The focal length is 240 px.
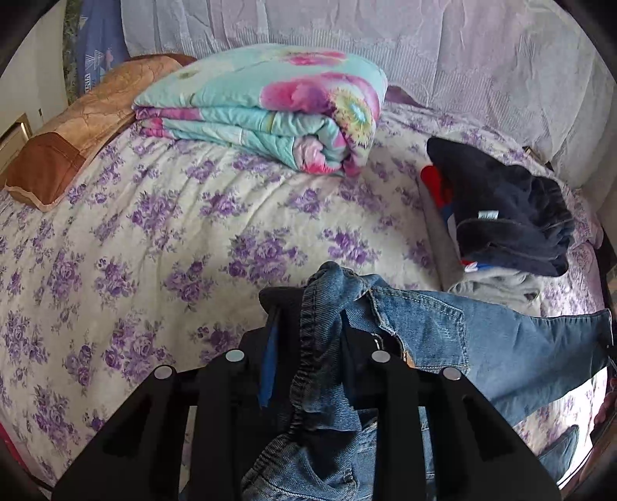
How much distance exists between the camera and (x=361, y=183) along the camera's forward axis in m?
0.32

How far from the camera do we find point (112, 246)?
208mm

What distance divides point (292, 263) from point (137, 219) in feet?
0.65

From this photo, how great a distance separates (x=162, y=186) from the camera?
10.46 inches

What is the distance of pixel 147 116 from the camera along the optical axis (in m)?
0.32

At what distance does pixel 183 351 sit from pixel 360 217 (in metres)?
0.24

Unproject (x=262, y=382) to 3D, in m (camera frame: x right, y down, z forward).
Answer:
(-0.014, 0.042, 0.068)

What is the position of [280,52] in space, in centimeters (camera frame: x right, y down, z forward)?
(-5.8, -44.2, 38.4)

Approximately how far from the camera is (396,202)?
322 mm

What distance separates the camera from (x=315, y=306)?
0.338 feet

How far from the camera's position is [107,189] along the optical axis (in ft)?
0.81

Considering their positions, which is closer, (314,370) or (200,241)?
(314,370)

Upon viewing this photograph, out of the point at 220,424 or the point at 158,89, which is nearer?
the point at 220,424

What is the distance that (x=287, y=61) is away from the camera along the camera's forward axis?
344 millimetres

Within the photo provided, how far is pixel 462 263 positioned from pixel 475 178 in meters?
0.10

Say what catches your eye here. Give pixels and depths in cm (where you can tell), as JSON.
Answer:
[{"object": "folded turquoise floral quilt", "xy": [270, 112], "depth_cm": 28.4}, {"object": "purple-flowered sheet", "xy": [174, 231], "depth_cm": 23.3}, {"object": "brown pillow", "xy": [77, 131]}]

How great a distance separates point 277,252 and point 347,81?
0.989 ft

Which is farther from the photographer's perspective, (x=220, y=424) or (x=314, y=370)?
(x=314, y=370)
